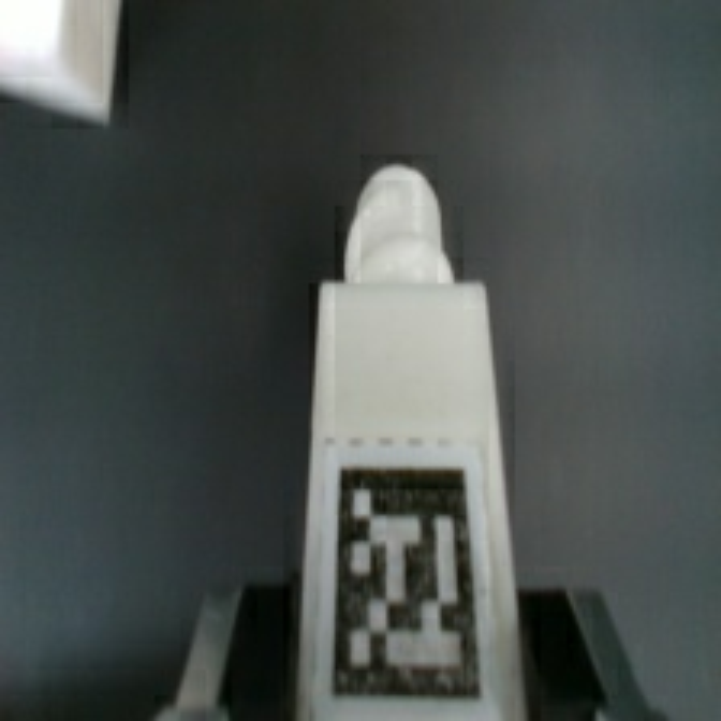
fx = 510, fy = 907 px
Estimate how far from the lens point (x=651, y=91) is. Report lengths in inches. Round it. 6 inches
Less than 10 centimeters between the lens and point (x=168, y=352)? No
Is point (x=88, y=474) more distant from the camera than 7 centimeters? Yes
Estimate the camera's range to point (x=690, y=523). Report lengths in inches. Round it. 6 inches
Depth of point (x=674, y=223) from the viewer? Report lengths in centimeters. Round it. 16 centimeters
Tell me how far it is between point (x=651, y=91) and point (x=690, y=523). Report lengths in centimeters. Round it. 8 centimeters
